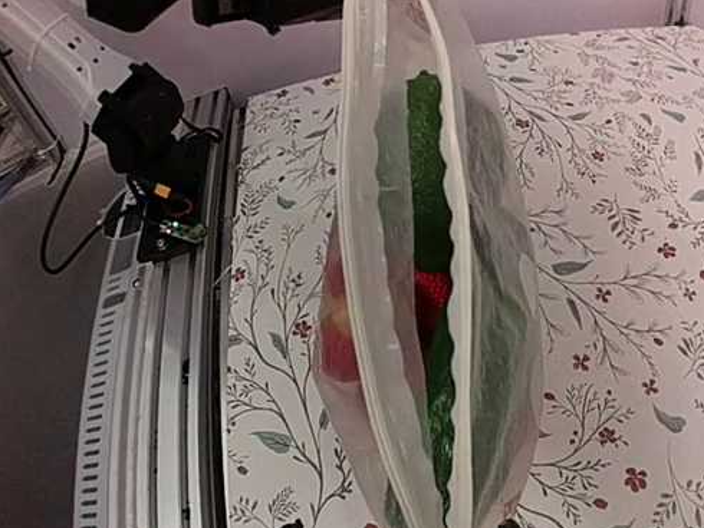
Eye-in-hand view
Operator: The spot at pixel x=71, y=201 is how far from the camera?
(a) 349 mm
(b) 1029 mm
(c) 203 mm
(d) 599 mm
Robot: (d) 599 mm
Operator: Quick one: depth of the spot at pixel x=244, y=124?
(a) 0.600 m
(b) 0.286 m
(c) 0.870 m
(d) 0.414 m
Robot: (a) 0.600 m
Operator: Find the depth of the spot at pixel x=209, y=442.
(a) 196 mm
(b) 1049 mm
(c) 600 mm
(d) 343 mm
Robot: (d) 343 mm
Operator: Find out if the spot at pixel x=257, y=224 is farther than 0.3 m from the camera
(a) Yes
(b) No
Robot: (a) Yes
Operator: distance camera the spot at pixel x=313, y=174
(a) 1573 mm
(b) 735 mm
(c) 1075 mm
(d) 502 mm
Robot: (d) 502 mm
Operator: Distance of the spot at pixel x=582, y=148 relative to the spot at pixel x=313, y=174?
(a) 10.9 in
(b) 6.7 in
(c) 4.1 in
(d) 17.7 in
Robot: (a) 10.9 in
